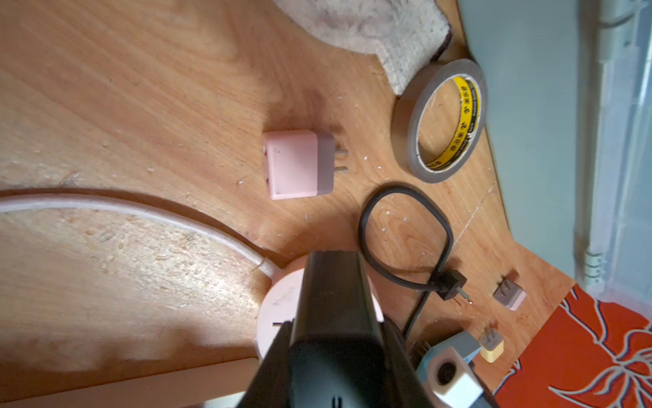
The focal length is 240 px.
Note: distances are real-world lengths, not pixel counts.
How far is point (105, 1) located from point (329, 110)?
0.127 metres

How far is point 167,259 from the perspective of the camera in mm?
171

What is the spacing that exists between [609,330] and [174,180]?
0.948m

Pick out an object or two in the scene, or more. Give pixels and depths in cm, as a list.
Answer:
- pink charger (296, 163): 15.7 cm

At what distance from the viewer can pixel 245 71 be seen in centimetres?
14.8

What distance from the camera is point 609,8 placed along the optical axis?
0.100 meters

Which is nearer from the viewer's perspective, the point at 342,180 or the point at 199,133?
the point at 199,133

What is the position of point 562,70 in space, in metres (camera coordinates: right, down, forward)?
(0.150, -0.079, 0.146)

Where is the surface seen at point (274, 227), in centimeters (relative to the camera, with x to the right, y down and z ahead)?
(-4.1, 1.7, 19.6)

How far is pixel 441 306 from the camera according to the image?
35.5cm

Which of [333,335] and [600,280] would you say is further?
[600,280]

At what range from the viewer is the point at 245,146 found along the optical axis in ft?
0.540

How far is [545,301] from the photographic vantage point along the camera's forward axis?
1.813 feet

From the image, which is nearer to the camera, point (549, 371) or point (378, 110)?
point (378, 110)

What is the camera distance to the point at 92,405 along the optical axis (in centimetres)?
17.1

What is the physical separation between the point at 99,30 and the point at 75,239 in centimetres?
10.8

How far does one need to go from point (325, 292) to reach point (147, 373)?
20.4 cm

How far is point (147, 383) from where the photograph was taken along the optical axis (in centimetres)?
19.2
